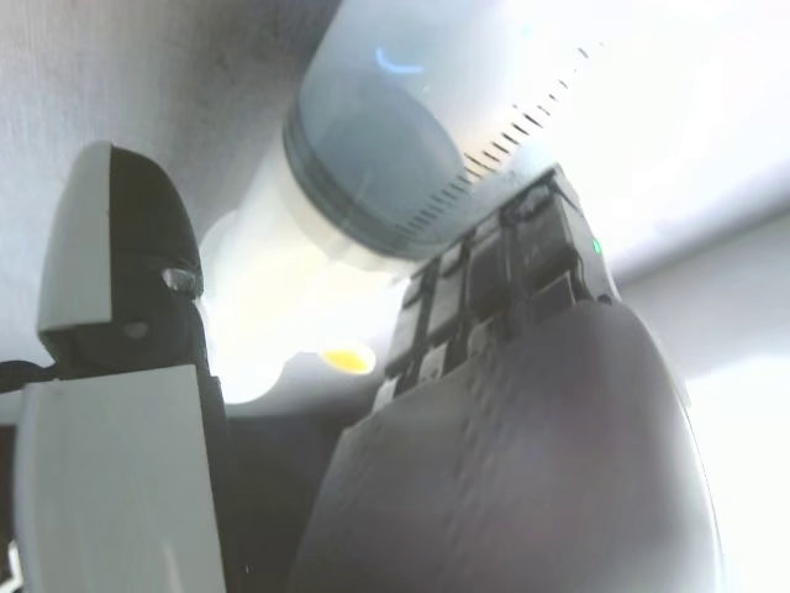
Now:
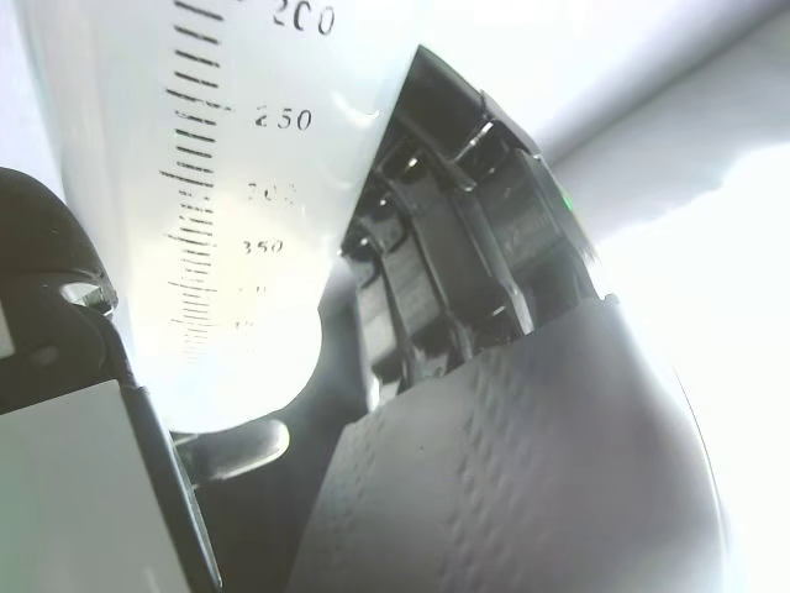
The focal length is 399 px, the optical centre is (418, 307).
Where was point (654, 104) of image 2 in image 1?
[769, 234]
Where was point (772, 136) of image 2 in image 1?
out of view
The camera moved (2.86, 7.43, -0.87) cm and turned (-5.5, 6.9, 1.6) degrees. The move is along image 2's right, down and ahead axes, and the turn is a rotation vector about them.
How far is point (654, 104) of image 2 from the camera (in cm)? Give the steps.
In image 1: (769, 234)
Lens distortion: small
Without the rotation = (769, 234) rotated by (5.5, -6.9, -1.6) degrees = (696, 194)
Parallax in y = 194 - 104 = 90 px
Pixels from centre = 194 - 307 = -113 px
Depth = (focal length * move down - pixels from centre * move ahead) / parallax = (399 * 7.43 - (-113) * (-0.87)) / 90 = (2964.57 - 98.31) / 90 = 2866.26 / 90 = 31.8 cm
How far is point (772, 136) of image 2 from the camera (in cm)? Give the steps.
In image 1: out of view, so can't triangulate
Depth by eye ~ 27.4 cm
